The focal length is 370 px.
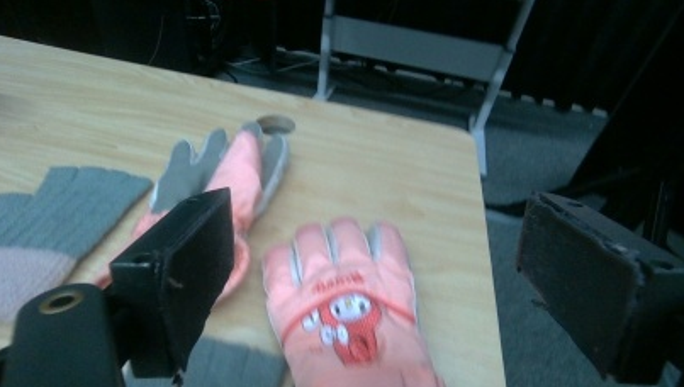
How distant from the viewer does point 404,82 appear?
202.3 centimetres

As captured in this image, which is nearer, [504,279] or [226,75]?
[504,279]

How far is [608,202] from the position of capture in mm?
1184

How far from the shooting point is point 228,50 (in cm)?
196.0

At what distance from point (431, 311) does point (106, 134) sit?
1.251 ft

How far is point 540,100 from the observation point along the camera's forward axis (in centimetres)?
203.2

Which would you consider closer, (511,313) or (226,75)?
(511,313)

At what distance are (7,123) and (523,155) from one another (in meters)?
1.678

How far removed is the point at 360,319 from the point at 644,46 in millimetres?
2241

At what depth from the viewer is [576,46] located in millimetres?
1828

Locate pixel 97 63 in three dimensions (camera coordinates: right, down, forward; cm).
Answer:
(-35.4, -18.8, 52.7)

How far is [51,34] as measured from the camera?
136.6cm

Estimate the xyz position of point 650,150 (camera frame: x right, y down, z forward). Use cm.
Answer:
(88.1, -12.3, 105.1)

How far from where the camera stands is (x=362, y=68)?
2.089 metres

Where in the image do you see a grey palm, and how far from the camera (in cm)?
(184, 175), 31.4 cm

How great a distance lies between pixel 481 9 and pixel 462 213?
5.207 feet

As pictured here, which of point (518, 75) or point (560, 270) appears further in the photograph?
point (518, 75)

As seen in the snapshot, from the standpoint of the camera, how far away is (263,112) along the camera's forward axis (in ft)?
1.555
